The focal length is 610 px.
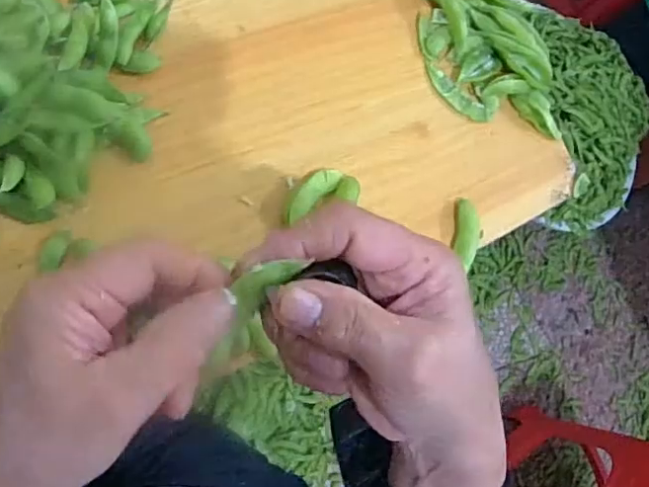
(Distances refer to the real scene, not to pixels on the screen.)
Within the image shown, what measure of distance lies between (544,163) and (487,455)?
0.220 meters

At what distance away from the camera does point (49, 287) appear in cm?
18.7

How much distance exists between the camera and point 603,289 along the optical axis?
1.327 m

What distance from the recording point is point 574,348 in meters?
1.272

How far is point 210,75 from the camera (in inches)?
12.68

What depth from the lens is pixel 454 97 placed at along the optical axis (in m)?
0.374

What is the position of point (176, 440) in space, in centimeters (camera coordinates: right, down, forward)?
(-11.0, 15.4, 44.6)

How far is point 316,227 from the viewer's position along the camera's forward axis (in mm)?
217

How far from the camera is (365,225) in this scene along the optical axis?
0.710 feet

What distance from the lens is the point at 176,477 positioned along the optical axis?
1.427ft

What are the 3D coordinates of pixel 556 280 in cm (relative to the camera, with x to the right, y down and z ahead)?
(51.9, 8.5, 128.1)

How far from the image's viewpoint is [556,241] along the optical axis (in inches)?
51.08

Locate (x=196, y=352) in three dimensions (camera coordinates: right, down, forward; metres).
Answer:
(-0.042, 0.036, 0.196)

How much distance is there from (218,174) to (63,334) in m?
0.157

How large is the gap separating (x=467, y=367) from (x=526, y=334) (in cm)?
109.0
